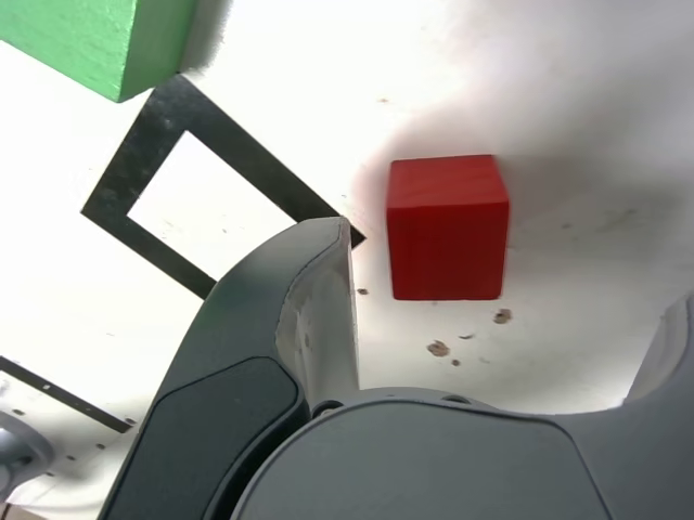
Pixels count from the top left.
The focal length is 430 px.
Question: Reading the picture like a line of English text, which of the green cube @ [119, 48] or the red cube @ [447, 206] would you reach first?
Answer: the green cube

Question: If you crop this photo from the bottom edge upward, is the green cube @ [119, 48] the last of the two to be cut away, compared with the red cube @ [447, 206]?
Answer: yes

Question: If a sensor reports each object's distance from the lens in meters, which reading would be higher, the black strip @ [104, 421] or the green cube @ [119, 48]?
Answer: the black strip

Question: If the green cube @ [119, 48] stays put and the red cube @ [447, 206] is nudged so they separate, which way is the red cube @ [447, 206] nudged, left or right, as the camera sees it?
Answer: right

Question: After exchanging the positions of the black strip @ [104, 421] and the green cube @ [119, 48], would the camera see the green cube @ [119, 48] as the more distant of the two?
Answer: yes

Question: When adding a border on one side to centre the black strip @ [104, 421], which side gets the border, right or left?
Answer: left

